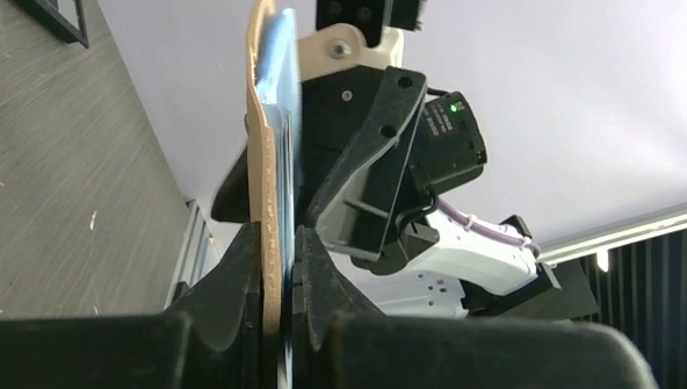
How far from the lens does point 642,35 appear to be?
81.0cm

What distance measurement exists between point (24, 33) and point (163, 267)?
31.0 cm

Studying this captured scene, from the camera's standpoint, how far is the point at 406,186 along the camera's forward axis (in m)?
0.381

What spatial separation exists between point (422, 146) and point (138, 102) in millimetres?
493

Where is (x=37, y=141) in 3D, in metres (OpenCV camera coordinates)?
(-0.265, -0.046, 0.404)

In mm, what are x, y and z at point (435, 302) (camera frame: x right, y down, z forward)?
(99, 118, 572)

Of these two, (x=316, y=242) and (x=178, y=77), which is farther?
(x=178, y=77)

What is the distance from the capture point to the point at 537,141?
864 mm

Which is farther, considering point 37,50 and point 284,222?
point 37,50

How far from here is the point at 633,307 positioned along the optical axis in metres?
3.580

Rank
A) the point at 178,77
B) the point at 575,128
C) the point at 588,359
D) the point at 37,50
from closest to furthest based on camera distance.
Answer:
the point at 588,359, the point at 37,50, the point at 178,77, the point at 575,128

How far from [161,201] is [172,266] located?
93 mm

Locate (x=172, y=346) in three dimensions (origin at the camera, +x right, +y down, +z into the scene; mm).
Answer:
(-13, 12, 38)

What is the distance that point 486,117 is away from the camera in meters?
0.829

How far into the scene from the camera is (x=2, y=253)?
12.79 inches

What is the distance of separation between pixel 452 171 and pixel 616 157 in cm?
67.1

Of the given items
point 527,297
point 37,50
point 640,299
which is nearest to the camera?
point 37,50

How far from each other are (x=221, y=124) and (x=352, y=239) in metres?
0.561

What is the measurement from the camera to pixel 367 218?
257 mm

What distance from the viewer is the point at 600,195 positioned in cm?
93.4

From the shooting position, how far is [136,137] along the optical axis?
2.099ft

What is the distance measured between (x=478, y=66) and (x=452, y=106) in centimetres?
48.0

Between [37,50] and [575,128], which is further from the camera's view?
[575,128]
